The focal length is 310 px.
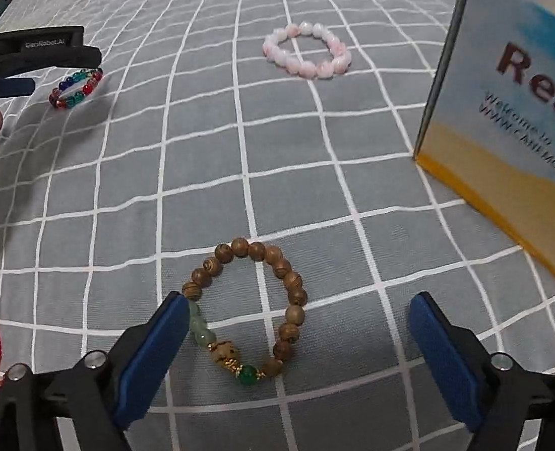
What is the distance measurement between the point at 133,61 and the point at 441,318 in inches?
11.96

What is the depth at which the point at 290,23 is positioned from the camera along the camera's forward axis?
9.41 inches

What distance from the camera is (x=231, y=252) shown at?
0.143 m

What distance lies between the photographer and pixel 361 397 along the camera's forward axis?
0.107 metres

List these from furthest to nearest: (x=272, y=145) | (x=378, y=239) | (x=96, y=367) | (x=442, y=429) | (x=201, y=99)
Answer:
1. (x=201, y=99)
2. (x=272, y=145)
3. (x=378, y=239)
4. (x=442, y=429)
5. (x=96, y=367)

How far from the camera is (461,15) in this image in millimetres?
80

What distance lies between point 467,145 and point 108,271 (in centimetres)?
19.5

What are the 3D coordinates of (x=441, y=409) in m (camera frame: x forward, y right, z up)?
(0.101, 0.067, -0.079)

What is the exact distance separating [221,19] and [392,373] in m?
0.324

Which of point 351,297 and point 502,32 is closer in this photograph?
point 502,32

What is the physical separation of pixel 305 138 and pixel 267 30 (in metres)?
0.139

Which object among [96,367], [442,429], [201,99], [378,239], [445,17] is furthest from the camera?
[445,17]

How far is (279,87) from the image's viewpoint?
192mm

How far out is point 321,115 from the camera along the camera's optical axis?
0.593 ft

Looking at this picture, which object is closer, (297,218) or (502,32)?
(502,32)

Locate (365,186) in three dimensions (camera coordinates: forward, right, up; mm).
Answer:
(157, 46, 20)

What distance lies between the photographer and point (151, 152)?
179 millimetres

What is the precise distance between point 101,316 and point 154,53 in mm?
230

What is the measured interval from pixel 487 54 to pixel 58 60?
0.253 metres

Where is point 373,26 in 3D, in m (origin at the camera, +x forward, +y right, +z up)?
(0.230, 0.084, 0.181)

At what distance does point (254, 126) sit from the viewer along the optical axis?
17.9cm

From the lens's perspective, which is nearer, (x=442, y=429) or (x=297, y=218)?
(x=442, y=429)

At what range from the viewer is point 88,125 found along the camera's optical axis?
0.662 ft
